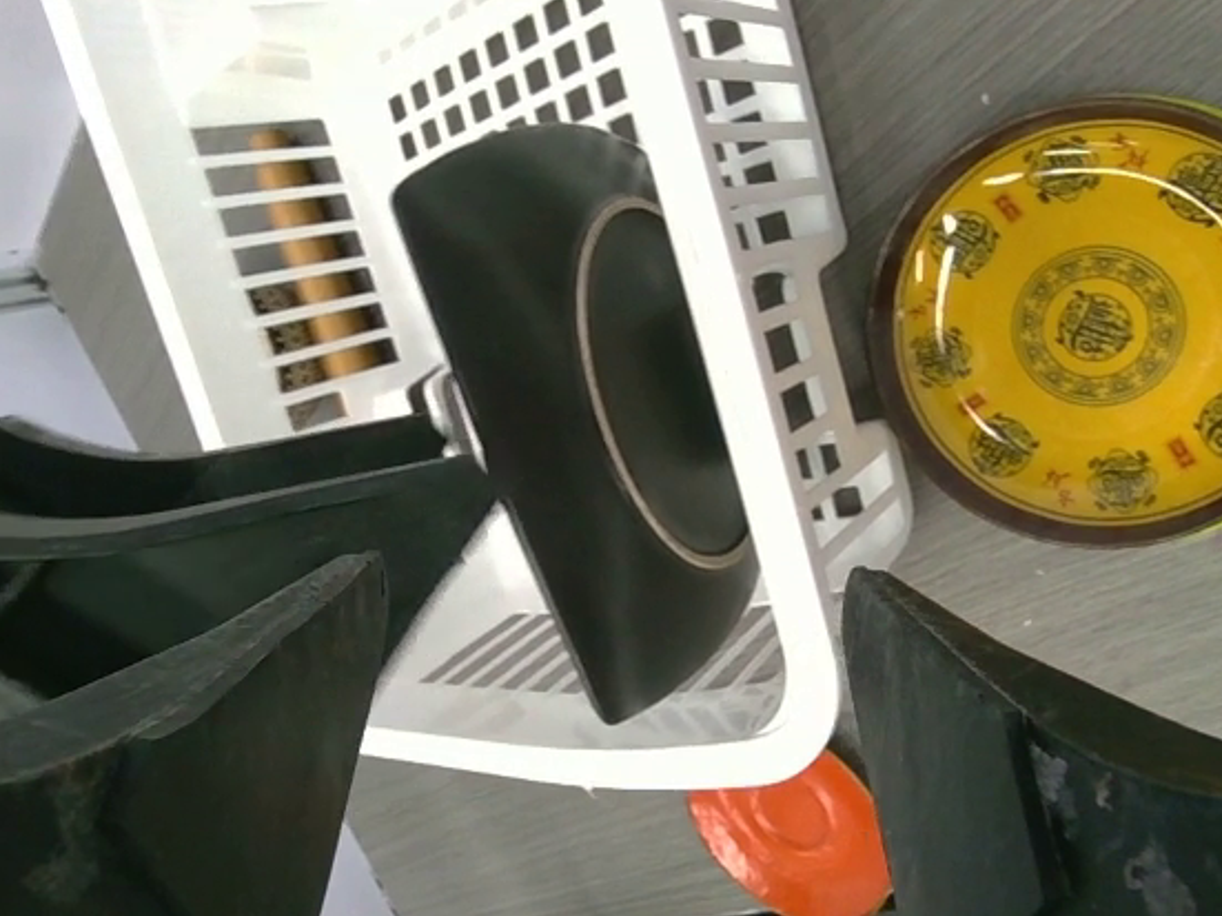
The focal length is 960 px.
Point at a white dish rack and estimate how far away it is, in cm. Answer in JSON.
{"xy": [402, 49], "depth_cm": 48.6}
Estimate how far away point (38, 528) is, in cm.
17.0
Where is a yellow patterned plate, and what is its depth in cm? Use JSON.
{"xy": [1121, 316], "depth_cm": 32.2}
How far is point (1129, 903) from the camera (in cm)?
6.6
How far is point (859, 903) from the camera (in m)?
0.470
